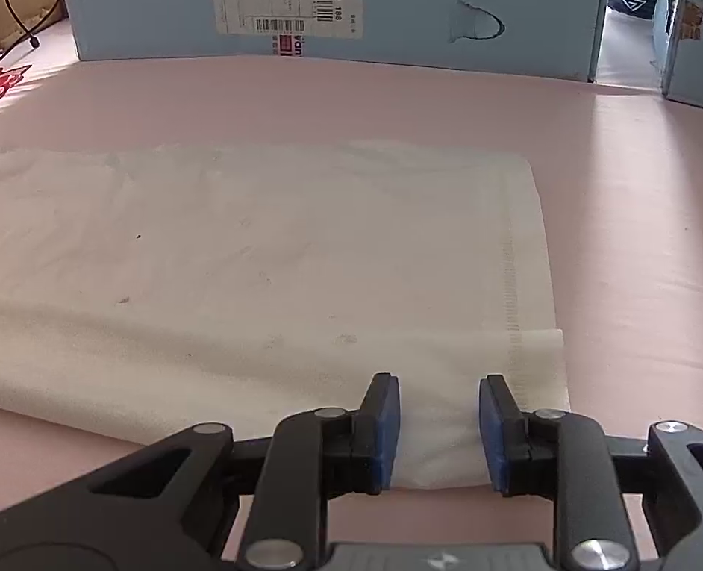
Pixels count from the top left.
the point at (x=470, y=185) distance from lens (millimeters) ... 247
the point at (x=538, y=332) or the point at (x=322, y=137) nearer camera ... point at (x=538, y=332)
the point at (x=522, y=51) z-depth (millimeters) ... 343
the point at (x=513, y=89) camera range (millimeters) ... 339
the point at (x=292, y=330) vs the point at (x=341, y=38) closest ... point at (x=292, y=330)
